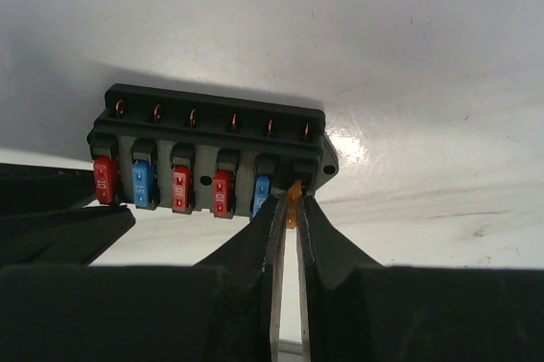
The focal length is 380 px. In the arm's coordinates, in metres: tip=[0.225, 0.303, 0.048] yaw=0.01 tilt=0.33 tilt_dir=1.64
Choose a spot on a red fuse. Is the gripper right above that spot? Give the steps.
Red fuse: at (105, 167)
Where the gripper would land: (288, 156)
Gap right in the picture ≈ -0.067 m
Gap up in the picture ≈ 0.017 m (as if seen from straight overhead; perspective puts the point's pixel below the landing spot)
Picture right, in the arm's axes = (cos(yaw), sin(yaw)) = (cos(0.01), sin(0.01)) = (1.000, 0.010)
Picture up, in the arm's axes = (-sin(yaw), cos(yaw)) = (-0.010, 1.000)
Move = gap right × picture right + gap up × picture up = -0.067 × (1.000, 0.010) + 0.017 × (-0.010, 1.000) = (-0.067, 0.016) m
Goal = tip + move = (0.225, 0.303) + (-0.067, 0.016) = (0.158, 0.319) m
Distance to move = √((-0.067)² + 0.016²) = 0.069 m
Lined up (within 0.02 m)? 0.069 ≥ 0.02, so no
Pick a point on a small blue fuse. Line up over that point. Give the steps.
Small blue fuse: at (143, 171)
Where the gripper would land: (288, 156)
Gap right in the picture ≈ -0.052 m
Gap up in the picture ≈ 0.016 m (as if seen from straight overhead; perspective puts the point's pixel below the landing spot)
Picture right, in the arm's axes = (cos(yaw), sin(yaw)) = (cos(0.01), sin(0.01)) = (1.000, 0.010)
Picture up, in the arm's axes = (-sin(yaw), cos(yaw)) = (-0.010, 1.000)
Move = gap right × picture right + gap up × picture up = -0.052 × (1.000, 0.010) + 0.016 × (-0.010, 1.000) = (-0.052, 0.015) m
Goal = tip + move = (0.225, 0.303) + (-0.052, 0.015) = (0.173, 0.318) m
Distance to move = √((-0.052)² + 0.015²) = 0.054 m
Lined up before the move (within 0.02 m)? 0.054 ≥ 0.02, so no
